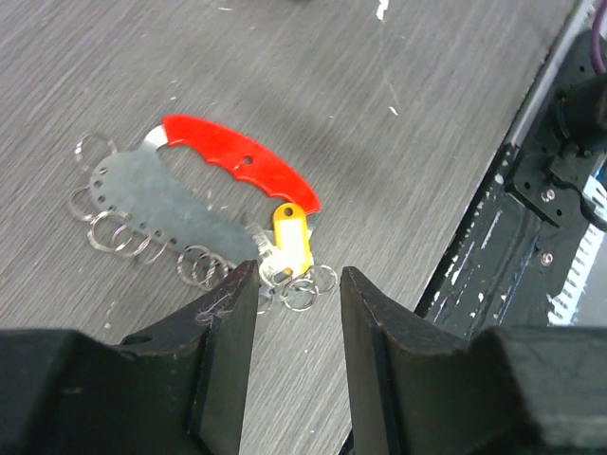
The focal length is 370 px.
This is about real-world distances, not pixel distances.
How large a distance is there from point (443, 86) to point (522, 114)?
8.4 cm

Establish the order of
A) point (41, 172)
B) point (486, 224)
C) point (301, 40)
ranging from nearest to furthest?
point (41, 172) → point (301, 40) → point (486, 224)

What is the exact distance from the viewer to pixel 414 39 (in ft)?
1.00

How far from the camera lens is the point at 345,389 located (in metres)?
0.26

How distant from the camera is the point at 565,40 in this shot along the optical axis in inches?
13.93

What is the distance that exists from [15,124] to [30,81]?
28mm

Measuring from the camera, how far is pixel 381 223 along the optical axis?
0.913ft

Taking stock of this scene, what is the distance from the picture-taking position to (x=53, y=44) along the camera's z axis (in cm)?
22.5

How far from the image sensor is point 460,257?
29.6 cm

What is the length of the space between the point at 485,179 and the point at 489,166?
0.043 ft

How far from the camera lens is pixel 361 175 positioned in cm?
27.8

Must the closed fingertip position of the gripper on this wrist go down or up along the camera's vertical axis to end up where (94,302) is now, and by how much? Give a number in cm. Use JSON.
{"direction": "down", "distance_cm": 2.7}

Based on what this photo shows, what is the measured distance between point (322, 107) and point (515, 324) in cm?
23.2

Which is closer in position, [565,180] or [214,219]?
[214,219]

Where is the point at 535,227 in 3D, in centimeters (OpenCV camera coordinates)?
(20.0, -0.1, 31.8)

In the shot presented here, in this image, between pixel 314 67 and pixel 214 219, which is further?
pixel 314 67

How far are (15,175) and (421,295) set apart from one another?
0.28 meters

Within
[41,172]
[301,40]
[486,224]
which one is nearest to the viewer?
[41,172]

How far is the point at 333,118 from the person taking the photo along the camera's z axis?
0.905 feet

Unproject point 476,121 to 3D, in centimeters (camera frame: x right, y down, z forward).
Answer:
(14.8, -9.2, 31.6)

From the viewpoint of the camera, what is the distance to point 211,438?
0.08 metres

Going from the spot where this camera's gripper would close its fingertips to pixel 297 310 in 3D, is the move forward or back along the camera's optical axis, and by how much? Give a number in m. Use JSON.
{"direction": "forward", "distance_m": 0.102}

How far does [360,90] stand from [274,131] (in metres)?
0.08

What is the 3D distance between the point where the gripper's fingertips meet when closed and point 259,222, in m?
0.11

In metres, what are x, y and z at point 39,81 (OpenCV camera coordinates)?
(-0.159, -0.089, 0.221)

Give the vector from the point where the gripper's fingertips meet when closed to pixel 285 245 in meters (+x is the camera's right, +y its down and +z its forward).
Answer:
(-0.010, -0.006, 0.100)
